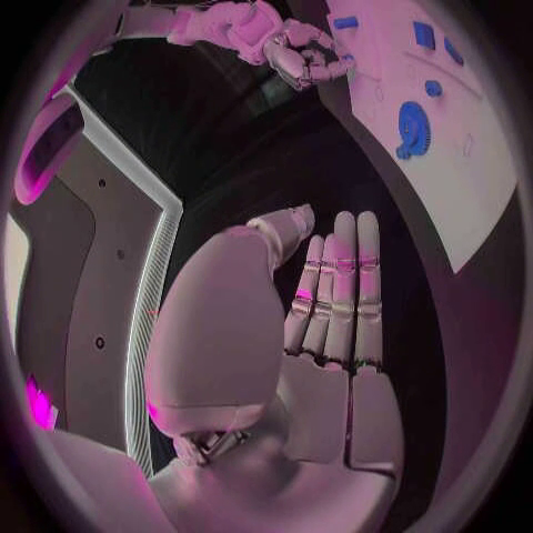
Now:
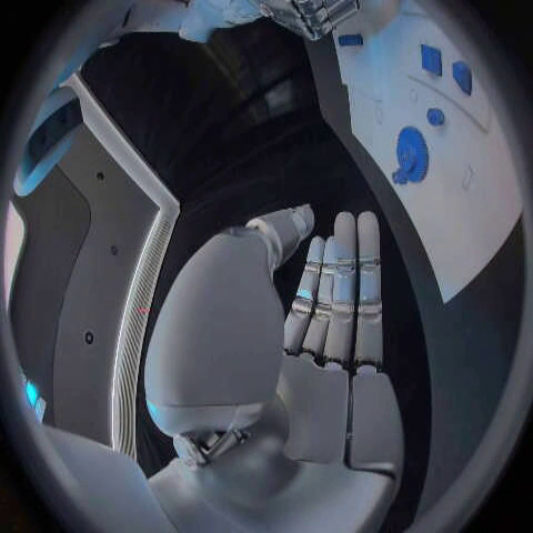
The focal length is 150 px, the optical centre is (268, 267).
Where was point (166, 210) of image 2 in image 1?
[169, 211]
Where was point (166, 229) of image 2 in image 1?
[170, 230]
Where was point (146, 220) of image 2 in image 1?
[150, 223]
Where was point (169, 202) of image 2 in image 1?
[172, 203]
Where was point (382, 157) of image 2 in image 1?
[384, 134]
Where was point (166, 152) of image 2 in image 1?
[165, 154]
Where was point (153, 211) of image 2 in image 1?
[157, 213]
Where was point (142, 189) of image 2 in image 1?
[144, 192]
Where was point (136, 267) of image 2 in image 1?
[142, 270]
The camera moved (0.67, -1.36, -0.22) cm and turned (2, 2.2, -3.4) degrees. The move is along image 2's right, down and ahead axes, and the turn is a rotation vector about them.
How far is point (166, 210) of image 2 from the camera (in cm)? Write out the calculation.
In image 1: (169, 211)
Lens distortion: too large to triangulate
Depth by eye ≈ 152.6 cm
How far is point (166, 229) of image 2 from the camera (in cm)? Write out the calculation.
In image 1: (170, 230)
Lens distortion: too large to triangulate
Depth by eye ≈ 154.1 cm
